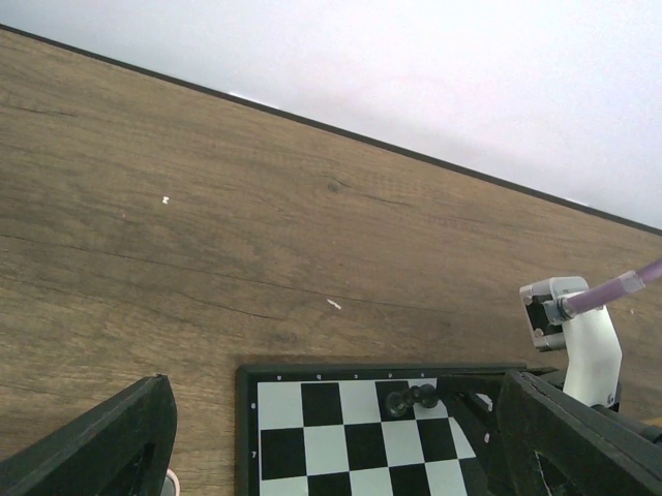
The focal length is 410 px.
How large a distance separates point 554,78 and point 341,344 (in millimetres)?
406

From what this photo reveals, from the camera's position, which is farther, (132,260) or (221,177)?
(221,177)

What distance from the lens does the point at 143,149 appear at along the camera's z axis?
39.3cm

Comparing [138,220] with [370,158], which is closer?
[138,220]

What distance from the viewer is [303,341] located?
1.136 ft

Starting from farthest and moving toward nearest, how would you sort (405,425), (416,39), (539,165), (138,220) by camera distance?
(539,165) → (416,39) → (138,220) → (405,425)

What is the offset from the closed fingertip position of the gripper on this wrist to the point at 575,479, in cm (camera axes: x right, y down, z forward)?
(3.9, 0.3, -3.0)

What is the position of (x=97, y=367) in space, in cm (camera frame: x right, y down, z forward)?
(-16.6, 8.1, 28.1)

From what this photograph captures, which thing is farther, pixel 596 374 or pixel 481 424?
pixel 481 424

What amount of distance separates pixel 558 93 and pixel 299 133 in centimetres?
32.4

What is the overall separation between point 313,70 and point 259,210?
0.631ft

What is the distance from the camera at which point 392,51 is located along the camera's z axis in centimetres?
45.5

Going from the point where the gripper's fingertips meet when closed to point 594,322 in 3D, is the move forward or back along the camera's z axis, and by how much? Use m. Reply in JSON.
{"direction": "forward", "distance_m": 0.129}

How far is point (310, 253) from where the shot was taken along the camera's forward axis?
1.306 ft

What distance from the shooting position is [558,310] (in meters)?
0.22

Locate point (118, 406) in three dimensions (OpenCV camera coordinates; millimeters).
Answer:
(-40, 29, 74)

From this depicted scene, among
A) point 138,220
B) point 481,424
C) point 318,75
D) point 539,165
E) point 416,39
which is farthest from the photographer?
point 539,165

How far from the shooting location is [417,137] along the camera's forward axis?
1.822 ft

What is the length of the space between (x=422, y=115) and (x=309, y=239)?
0.805 feet

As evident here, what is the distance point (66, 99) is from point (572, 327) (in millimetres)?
469

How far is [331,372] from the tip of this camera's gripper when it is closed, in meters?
0.23

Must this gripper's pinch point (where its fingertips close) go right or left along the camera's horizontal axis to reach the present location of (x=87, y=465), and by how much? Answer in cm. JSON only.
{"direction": "left", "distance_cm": 4.0}

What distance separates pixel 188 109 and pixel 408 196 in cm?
27.0

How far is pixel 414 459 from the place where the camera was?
1.013 feet

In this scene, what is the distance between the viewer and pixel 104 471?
0.222ft

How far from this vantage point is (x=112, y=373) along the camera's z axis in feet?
0.93

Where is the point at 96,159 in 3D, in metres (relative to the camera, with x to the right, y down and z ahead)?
(-0.219, -0.084, 0.368)
